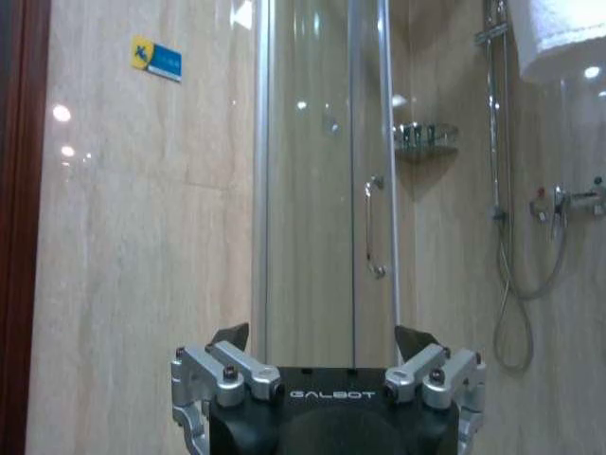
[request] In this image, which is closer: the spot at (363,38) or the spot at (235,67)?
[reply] Looks like the spot at (363,38).
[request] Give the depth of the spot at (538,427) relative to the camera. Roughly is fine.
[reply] Estimated at 1.06 metres.
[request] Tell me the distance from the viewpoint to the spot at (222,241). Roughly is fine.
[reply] The spot at (222,241) sits about 0.90 metres away.
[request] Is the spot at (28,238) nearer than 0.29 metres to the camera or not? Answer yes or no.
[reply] No
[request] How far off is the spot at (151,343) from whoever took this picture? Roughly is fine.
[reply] About 0.77 metres.
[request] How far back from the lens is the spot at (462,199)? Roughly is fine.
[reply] About 1.32 metres from the camera.
